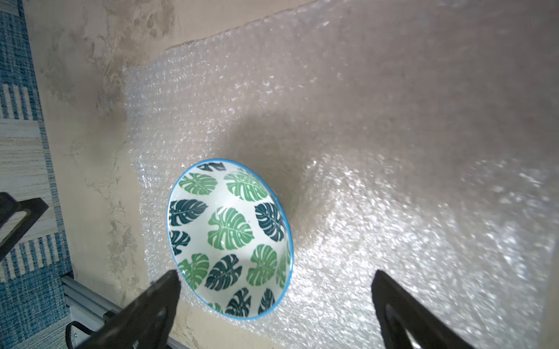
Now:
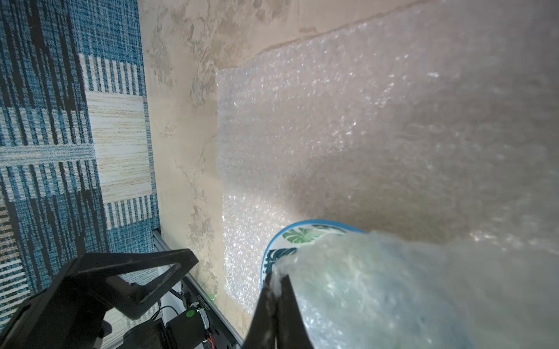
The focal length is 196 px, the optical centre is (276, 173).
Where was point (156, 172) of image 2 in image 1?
[62, 201]
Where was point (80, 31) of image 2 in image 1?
out of view
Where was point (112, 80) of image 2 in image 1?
out of view
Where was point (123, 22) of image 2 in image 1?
[7, 42]
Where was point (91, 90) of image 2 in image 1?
out of view
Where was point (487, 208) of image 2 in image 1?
[301, 136]
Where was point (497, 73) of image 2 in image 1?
[287, 58]
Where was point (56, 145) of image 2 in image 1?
out of view
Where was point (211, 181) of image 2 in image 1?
[127, 187]
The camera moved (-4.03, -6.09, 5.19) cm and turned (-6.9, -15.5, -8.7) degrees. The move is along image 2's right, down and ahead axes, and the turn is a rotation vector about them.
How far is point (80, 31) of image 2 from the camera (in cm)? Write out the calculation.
In image 1: out of view, so can't triangulate
Estimated depth ≈ 41.8 cm
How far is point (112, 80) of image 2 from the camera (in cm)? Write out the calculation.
In image 1: out of view, so can't triangulate
Estimated depth ≈ 47.0 cm
